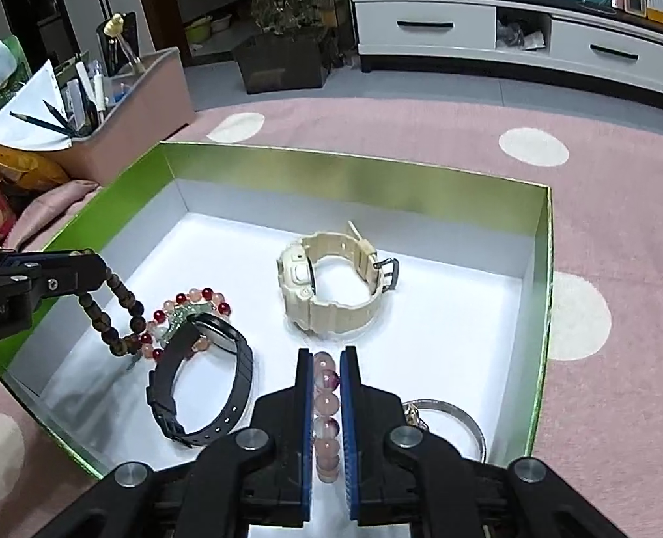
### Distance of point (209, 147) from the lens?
Approximately 26.2 centimetres.

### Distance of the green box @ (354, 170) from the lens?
Approximately 23.0 centimetres.

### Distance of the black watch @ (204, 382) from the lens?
Approximately 21.6 centimetres.

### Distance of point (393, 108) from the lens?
Approximately 41.0 centimetres.

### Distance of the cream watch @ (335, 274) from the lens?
Approximately 25.9 centimetres.

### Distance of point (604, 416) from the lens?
Approximately 16.6 centimetres.

